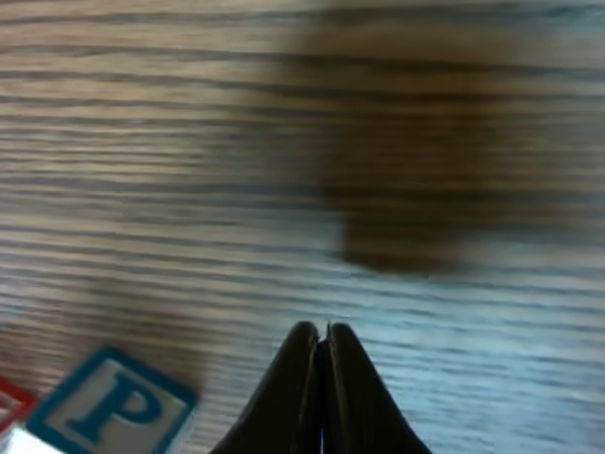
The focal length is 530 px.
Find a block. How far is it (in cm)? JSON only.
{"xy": [116, 410], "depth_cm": 11.8}
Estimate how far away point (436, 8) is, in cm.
9.7
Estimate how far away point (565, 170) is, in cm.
9.9
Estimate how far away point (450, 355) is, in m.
0.11
